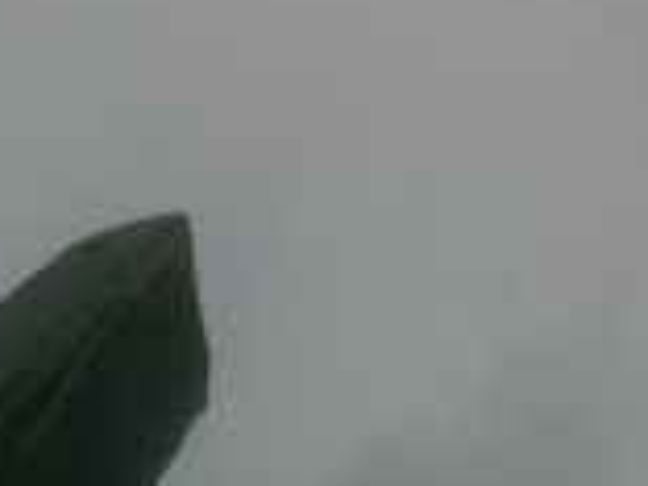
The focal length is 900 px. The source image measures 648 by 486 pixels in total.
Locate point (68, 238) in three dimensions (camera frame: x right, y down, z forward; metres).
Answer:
(-0.046, -0.001, 0.178)

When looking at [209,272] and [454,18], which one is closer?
[209,272]

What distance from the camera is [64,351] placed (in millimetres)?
74

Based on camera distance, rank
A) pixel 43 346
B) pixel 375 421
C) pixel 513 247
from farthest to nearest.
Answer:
1. pixel 513 247
2. pixel 375 421
3. pixel 43 346

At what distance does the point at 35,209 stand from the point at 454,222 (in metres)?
0.080

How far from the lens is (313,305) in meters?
0.169

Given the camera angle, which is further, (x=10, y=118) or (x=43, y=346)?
(x=10, y=118)

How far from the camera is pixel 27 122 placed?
198 millimetres

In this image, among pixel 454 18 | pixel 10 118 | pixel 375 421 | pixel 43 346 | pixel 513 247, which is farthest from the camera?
pixel 454 18

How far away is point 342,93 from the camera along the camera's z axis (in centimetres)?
20.7

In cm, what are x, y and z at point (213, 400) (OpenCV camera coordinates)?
(-1.7, 2.6, 15.6)

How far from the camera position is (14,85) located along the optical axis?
0.206 m

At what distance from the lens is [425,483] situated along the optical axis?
14.6cm

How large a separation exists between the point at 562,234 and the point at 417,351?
1.67 inches

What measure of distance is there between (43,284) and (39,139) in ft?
0.388

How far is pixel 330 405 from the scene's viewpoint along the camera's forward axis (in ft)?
0.510

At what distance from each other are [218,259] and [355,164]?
3.7 centimetres

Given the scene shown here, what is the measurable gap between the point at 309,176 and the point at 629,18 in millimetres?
105

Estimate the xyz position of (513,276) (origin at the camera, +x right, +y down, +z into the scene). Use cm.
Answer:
(3.7, 0.7, 17.4)

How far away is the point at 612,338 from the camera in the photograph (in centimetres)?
16.4

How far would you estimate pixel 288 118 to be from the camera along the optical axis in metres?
0.201

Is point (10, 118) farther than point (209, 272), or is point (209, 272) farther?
point (10, 118)

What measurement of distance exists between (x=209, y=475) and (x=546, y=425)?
0.056 metres
